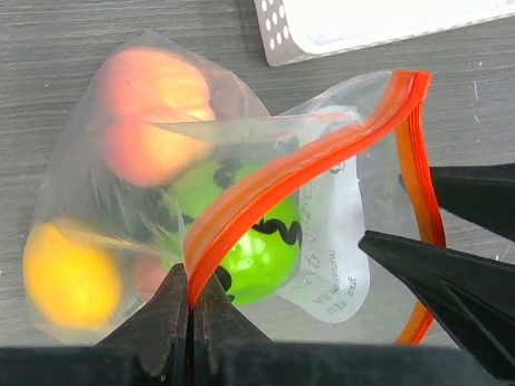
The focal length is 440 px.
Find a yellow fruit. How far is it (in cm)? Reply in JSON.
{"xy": [73, 278], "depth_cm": 29.5}
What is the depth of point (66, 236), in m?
0.30
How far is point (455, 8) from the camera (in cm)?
39.6
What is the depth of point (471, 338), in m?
0.18
